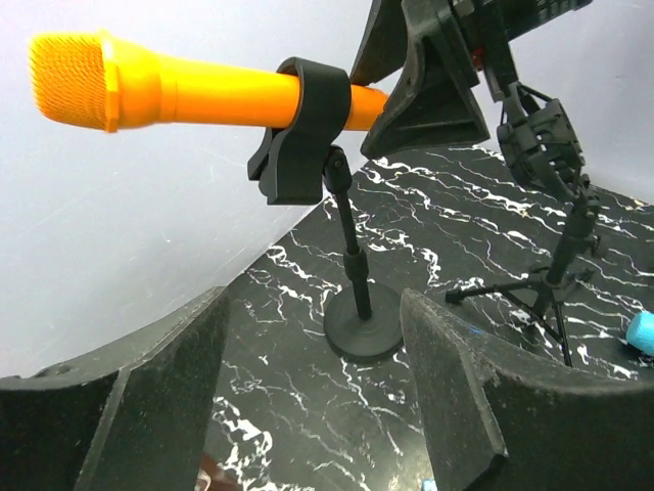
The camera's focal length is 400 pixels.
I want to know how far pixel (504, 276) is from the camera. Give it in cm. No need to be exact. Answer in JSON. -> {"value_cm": 52}
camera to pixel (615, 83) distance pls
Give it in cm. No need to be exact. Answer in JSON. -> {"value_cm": 51}
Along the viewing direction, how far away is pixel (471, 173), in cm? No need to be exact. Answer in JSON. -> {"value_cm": 65}
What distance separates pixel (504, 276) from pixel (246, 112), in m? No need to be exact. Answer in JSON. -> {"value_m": 0.43}
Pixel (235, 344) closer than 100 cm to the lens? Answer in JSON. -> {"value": true}
